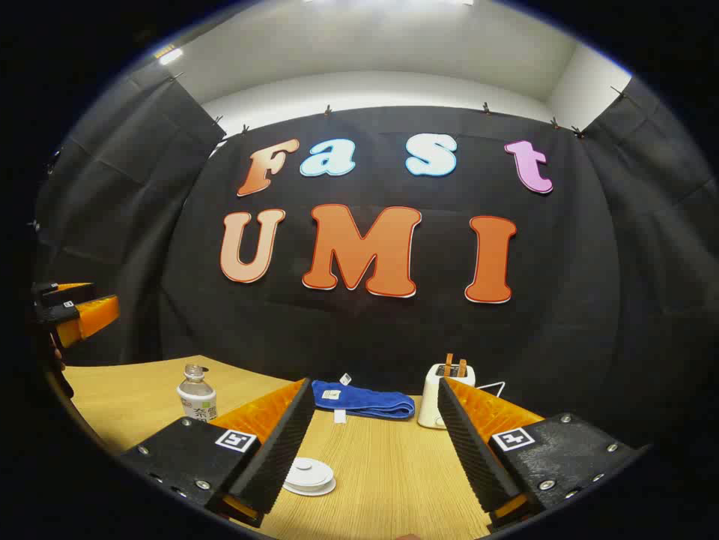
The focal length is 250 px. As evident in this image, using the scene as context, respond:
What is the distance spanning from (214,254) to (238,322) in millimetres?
341

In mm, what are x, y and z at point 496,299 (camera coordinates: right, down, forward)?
(398, 97, 610)

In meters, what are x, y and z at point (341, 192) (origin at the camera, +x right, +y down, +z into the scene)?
(-0.067, -0.311, 0.804)

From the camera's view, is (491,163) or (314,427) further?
(491,163)

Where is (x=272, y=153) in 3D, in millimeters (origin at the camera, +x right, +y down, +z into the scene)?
(-420, -624, 953)

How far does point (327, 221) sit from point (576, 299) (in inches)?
34.45

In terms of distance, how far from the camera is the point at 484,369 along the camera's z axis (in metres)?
0.594

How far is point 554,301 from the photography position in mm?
547

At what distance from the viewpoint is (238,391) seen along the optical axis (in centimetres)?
55.6

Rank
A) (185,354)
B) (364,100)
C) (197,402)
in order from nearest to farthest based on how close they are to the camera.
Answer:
(197,402) → (185,354) → (364,100)

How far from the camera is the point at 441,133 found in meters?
0.784

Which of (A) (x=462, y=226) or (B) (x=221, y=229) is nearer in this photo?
(A) (x=462, y=226)

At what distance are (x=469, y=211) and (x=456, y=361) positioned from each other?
20.75 inches

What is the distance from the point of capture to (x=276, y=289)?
0.768 meters

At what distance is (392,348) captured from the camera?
0.673 meters

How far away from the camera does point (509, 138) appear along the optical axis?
27.96 inches

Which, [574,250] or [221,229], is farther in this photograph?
[221,229]

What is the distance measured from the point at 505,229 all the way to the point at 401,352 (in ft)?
1.748

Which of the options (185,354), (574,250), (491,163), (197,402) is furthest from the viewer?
(185,354)

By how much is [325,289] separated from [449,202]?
0.504m

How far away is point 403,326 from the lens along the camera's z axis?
675 mm

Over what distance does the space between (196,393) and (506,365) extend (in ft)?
2.527

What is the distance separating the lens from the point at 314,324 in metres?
0.727
